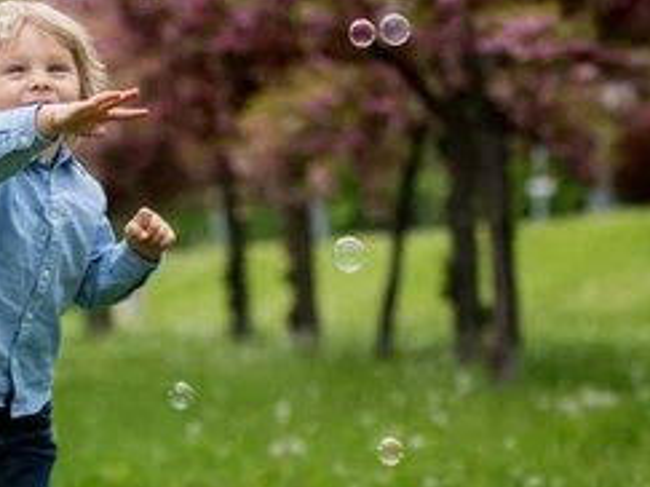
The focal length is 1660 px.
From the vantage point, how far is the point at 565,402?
11.5 meters

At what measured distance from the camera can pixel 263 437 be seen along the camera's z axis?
10.8 metres

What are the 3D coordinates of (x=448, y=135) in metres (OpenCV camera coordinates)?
(1.27, -1.12, 17.44)

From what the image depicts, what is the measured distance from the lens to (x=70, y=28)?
4.06 m

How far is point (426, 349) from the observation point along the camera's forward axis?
23189 millimetres

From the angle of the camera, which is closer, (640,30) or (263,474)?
(263,474)

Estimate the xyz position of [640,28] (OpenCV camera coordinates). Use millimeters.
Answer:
(2951, -2010, 15884)

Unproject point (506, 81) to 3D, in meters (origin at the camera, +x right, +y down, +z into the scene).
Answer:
(1.83, -1.63, 17.01)

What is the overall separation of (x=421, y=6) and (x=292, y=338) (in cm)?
1323

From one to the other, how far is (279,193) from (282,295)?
75.2 ft

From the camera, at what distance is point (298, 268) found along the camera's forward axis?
27520mm

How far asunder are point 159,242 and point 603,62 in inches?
551

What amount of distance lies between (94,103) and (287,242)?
25.4 m

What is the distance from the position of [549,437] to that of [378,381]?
6253 mm

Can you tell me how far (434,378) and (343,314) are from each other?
24498 millimetres

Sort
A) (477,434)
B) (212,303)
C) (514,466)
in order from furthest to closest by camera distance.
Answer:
(212,303) → (477,434) → (514,466)

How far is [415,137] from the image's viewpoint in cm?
2089

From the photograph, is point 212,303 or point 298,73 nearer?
point 298,73

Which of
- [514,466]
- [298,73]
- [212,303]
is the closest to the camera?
[514,466]

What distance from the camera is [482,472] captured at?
27.7 ft

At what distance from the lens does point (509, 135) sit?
19.3 m

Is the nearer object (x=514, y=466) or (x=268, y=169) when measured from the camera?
(x=514, y=466)

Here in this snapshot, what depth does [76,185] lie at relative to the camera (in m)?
4.19
